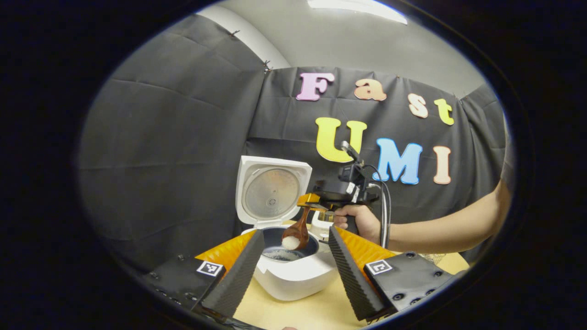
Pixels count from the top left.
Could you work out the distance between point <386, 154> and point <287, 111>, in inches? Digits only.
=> 31.5
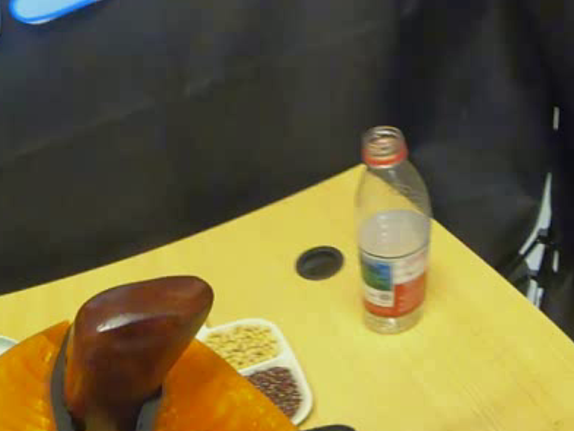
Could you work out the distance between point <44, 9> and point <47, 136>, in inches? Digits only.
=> 7.8
